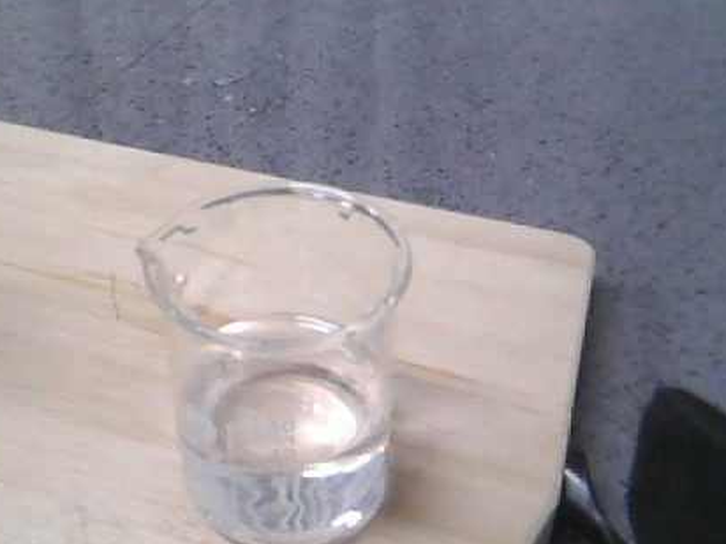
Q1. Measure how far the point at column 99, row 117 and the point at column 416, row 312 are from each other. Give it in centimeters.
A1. Around 19.2 centimeters.

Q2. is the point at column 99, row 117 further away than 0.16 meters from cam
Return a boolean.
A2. True

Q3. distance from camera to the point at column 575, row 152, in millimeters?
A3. Around 345 millimeters.

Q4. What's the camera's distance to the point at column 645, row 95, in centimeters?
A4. Around 38.6 centimeters.

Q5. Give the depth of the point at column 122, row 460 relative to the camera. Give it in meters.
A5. Around 0.195 meters.

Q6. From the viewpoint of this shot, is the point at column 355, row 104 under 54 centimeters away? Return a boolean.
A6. True

